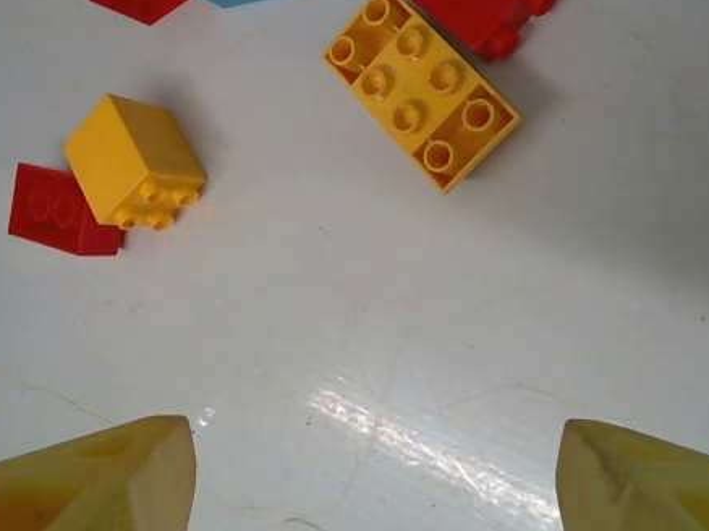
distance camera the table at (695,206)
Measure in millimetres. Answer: Measured from the camera, the table at (695,206) is 170 millimetres away.
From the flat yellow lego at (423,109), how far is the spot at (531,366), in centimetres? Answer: Measured point to point, the flat yellow lego at (423,109) and the spot at (531,366) are 8.4 centimetres apart.
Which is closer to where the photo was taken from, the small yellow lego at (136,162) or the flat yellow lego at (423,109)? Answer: The small yellow lego at (136,162) and the flat yellow lego at (423,109) differ in depth, and the closer of them is the flat yellow lego.
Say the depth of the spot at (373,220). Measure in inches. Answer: From the viewpoint of this photo, the spot at (373,220) is 8.6 inches away.
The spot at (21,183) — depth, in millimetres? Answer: In this image, the depth of the spot at (21,183) is roughly 269 millimetres.
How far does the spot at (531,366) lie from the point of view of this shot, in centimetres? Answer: From the lens, the spot at (531,366) is about 19.3 centimetres away.
